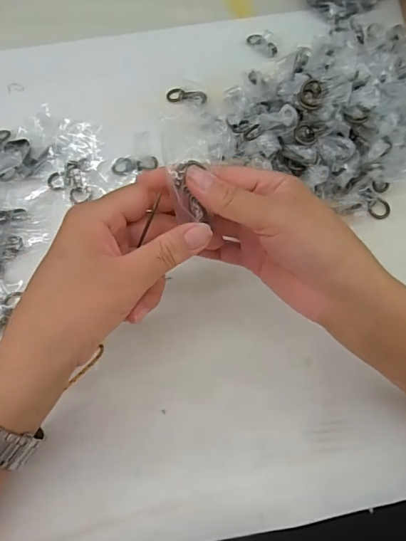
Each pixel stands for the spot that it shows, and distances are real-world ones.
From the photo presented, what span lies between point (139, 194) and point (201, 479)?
20.9 centimetres

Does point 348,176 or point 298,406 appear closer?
point 298,406

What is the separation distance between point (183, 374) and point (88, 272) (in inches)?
5.02

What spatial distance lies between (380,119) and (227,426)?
300 millimetres

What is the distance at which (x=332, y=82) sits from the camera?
354 mm

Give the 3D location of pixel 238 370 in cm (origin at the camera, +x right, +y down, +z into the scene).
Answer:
(2.8, 8.0, 32.8)

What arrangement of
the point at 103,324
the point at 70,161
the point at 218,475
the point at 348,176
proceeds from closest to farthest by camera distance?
the point at 103,324 → the point at 218,475 → the point at 348,176 → the point at 70,161

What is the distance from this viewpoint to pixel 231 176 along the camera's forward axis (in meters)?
0.284

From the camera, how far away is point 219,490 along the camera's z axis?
294 mm

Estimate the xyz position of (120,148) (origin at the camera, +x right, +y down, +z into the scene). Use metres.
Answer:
(-0.089, -0.132, 0.442)

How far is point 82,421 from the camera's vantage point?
0.304 meters

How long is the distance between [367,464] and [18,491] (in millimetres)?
242

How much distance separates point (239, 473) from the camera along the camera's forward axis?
298 mm

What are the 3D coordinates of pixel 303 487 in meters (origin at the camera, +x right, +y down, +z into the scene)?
(0.071, 0.154, 0.291)

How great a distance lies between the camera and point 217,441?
1.009ft

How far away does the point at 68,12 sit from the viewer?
1.940ft

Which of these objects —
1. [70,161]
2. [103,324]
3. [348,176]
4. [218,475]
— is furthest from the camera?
[70,161]

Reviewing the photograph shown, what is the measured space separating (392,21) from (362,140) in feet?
0.854

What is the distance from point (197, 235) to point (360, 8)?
48.6cm

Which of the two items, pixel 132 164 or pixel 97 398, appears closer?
pixel 97 398

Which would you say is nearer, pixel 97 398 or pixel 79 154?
pixel 97 398

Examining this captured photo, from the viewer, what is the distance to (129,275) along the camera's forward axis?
257 mm

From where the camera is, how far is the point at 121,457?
299 millimetres
